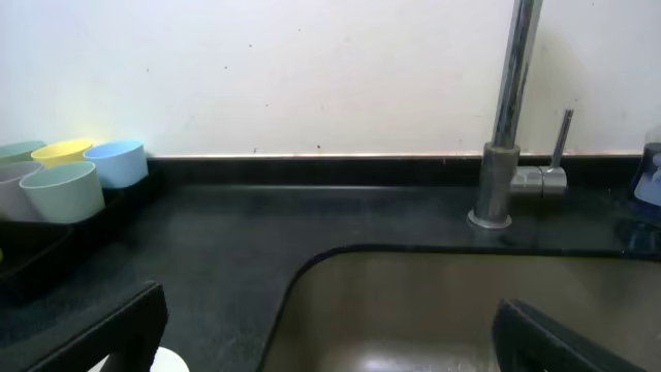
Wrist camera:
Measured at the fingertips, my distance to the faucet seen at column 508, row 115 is 32.9 centimeters.
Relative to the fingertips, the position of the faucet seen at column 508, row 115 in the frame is higher.
